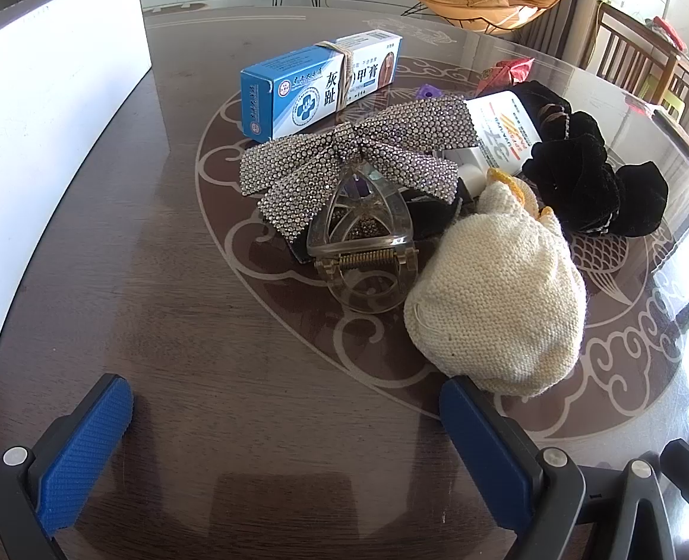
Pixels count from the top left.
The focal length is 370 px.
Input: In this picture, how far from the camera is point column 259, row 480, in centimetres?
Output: 9.8
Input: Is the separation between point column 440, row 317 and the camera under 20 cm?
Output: yes
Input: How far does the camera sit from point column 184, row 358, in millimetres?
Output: 116
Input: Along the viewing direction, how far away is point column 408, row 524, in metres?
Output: 0.095
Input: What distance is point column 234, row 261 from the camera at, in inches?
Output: 5.6
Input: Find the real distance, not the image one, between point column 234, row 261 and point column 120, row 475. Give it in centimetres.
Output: 9.3
